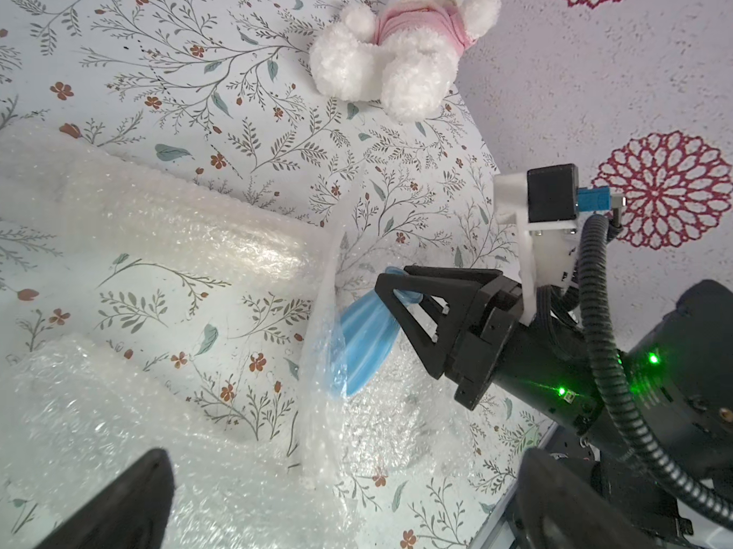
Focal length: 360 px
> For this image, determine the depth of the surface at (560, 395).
That's 21.6 centimeters.
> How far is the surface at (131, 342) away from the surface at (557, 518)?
~30.8 centimeters
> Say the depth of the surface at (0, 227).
25.9 centimeters from the camera.
